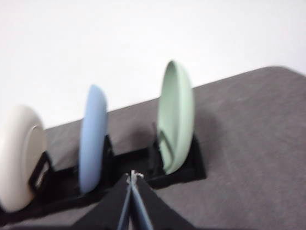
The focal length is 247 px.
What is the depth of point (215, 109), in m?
0.623
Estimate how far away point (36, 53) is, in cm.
71.2
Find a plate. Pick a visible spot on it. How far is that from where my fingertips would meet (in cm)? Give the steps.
Where the fingertips would meet: pixel (134, 179), depth ≈ 13.4 cm
Plate: pixel (18, 156), depth ≈ 39.3 cm
Ahead = object depth - fingertip depth = 39.3 - 13.4 = 25.9 cm
Right of the fingertips ≈ -18.2 cm
Down from the fingertips ≈ 1.3 cm
Distance = √(ahead² + right² + down²) = √(25.9² + (-18.2)² + 1.3²) = 31.7 cm
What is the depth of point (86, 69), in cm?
74.1
